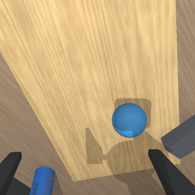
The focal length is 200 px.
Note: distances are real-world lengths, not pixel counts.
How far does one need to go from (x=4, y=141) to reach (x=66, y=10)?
334 millimetres

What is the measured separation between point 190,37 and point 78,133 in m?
0.29

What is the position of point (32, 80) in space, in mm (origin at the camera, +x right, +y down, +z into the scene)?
(-122, -32, 368)

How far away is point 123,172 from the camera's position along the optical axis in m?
0.54

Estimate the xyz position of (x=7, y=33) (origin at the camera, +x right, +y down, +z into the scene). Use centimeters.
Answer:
(-14.6, -10.3, 31.7)

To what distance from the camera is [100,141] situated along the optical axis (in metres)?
0.47

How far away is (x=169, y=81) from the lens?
0.38 metres

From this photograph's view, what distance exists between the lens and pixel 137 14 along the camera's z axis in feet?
1.02

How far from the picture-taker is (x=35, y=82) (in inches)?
14.58

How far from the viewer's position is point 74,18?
30.9 centimetres

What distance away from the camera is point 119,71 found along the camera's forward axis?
0.37 metres

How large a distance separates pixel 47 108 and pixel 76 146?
0.419 ft

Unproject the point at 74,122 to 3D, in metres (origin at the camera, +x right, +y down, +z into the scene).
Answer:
(-0.049, 0.055, 0.433)

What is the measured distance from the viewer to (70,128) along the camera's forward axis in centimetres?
44.2

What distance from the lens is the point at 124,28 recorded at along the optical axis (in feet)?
1.06

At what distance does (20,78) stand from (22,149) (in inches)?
8.05

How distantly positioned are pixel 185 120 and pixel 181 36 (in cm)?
19.1
